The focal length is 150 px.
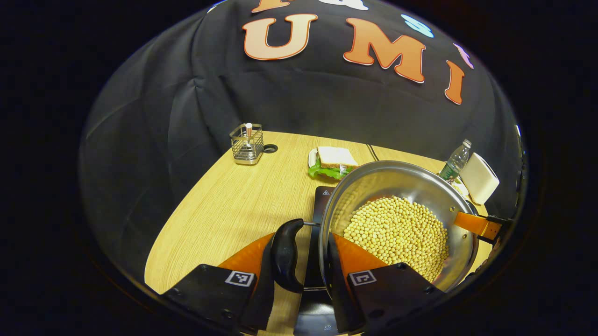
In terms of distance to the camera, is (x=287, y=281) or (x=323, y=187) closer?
(x=287, y=281)

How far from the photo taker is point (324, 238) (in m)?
0.11

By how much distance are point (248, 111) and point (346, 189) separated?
622 millimetres

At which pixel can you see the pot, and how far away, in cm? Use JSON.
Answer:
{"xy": [396, 224], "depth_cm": 16.4}

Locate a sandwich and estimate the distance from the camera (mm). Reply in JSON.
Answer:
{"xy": [332, 161], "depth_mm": 386}

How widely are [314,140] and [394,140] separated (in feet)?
1.18

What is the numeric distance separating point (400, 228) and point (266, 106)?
25.14 inches

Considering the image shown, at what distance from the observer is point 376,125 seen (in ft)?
1.73

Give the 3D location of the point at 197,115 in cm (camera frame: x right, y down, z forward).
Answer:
(-47.9, -29.1, 54.5)

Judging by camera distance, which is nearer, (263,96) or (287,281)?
(287,281)

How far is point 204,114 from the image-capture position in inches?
22.50

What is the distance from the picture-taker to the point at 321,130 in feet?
1.98

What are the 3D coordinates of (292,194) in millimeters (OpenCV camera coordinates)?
(-15, 68, 342)

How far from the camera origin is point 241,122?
65.5 cm

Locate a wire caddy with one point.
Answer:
(246, 143)

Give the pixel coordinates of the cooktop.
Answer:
(322, 206)

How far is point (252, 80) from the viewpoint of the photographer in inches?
19.52

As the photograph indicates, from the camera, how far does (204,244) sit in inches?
8.26

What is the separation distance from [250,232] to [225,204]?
0.323 ft

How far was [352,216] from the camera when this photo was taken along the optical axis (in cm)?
18.3

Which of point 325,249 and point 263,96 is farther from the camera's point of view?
point 263,96
